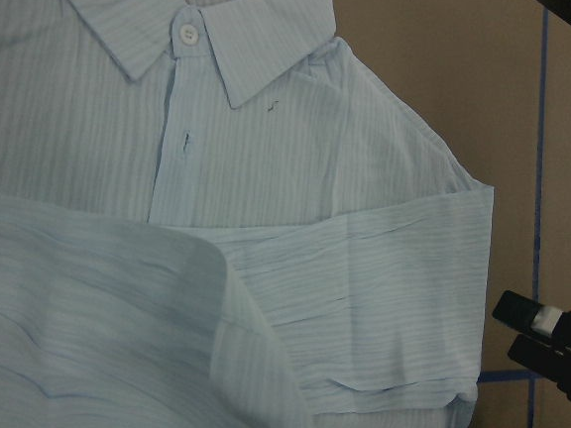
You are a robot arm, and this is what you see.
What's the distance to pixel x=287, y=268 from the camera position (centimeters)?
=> 30.9
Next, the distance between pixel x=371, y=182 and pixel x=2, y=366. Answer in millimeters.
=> 264
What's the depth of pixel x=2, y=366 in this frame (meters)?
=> 0.210
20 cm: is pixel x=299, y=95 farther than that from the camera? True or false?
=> True.
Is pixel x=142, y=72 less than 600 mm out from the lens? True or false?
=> True.
